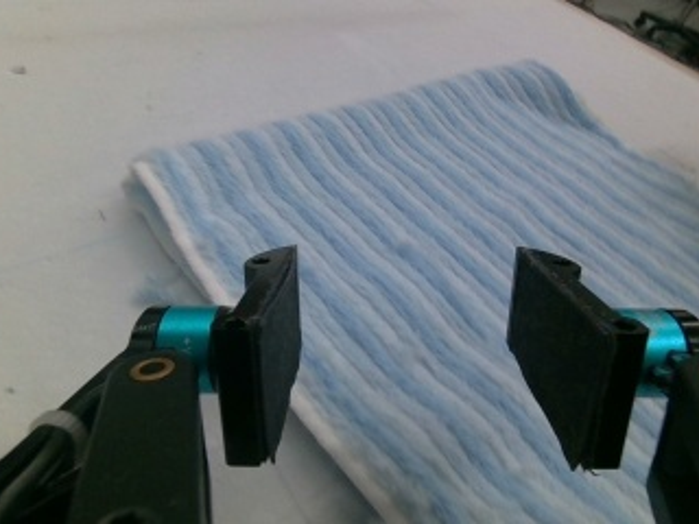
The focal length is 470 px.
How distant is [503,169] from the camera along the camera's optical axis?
247 mm

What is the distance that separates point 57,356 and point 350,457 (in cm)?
8.3

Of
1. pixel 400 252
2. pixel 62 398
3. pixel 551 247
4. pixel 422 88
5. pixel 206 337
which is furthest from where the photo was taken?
pixel 422 88

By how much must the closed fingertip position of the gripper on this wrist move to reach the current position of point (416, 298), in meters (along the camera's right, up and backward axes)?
(0.011, -0.007, -0.058)

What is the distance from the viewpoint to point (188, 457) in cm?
5.2

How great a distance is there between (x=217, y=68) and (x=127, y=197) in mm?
111

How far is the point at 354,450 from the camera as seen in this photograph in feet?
0.421

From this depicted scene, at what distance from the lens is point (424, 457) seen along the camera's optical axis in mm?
131

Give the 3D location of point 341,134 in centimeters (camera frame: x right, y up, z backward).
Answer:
(-0.4, 6.2, -23.0)

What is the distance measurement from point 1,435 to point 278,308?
3.24 inches

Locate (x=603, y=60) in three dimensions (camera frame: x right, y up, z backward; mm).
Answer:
(241, 191, -439)

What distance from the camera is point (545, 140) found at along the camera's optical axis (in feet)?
0.930

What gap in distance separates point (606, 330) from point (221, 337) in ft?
0.187

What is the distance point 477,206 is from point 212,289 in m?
0.128

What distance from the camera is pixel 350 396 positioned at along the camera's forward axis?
0.139 meters

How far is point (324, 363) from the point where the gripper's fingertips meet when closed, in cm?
4.6

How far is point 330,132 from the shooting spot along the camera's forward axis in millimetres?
228

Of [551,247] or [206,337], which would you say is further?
[551,247]

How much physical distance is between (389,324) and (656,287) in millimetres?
134

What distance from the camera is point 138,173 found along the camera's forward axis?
16.8 cm

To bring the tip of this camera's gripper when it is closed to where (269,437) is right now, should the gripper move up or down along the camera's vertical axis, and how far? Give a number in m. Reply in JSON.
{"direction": "down", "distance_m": 0.022}

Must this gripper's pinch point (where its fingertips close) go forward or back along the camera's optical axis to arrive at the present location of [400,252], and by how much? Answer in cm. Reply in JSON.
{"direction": "forward", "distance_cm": 7.3}

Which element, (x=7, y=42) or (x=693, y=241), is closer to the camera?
(x=7, y=42)

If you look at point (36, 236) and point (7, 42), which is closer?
point (36, 236)

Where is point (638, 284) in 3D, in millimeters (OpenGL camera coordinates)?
(129, -10, -208)

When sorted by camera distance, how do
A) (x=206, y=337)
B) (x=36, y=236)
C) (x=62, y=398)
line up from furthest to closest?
1. (x=36, y=236)
2. (x=62, y=398)
3. (x=206, y=337)

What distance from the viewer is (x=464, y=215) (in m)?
0.212
